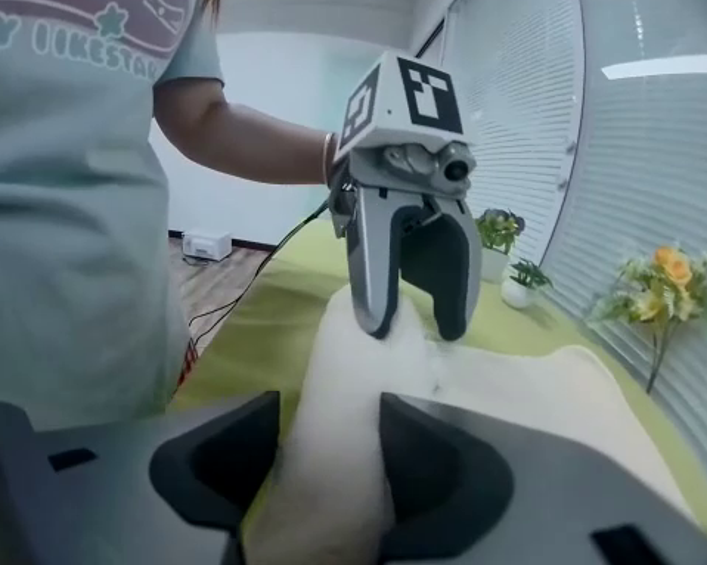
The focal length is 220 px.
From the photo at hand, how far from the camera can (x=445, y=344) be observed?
0.699 feet

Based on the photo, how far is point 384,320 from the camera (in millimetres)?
130

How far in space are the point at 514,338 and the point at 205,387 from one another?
0.332m

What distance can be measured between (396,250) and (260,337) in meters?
0.123

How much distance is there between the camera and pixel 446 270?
0.578 ft

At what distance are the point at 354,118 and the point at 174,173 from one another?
294.4 centimetres

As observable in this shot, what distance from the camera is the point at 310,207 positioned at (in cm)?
223.6

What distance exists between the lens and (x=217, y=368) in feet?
0.417

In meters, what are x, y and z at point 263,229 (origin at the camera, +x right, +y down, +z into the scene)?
(-0.996, -0.602, 2.323)

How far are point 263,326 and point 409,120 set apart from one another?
0.612 feet

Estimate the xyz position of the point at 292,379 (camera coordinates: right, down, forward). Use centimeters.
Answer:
(-3.9, 6.6, 13.8)

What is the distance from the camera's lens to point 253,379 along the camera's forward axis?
128 millimetres

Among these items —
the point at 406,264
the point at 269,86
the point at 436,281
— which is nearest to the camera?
the point at 436,281

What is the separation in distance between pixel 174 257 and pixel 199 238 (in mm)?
383

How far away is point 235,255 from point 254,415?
98.80 inches

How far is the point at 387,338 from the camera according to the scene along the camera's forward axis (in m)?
0.134

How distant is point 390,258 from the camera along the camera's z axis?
13.8 cm

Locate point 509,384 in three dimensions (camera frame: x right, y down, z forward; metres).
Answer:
(0.137, 0.086, 0.166)

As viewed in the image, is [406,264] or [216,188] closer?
[406,264]

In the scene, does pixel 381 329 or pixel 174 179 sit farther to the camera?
pixel 174 179

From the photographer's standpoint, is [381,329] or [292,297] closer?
[381,329]

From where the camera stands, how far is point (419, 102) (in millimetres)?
119

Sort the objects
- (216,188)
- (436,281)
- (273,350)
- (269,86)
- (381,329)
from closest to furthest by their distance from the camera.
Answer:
(381,329) → (273,350) → (436,281) → (269,86) → (216,188)
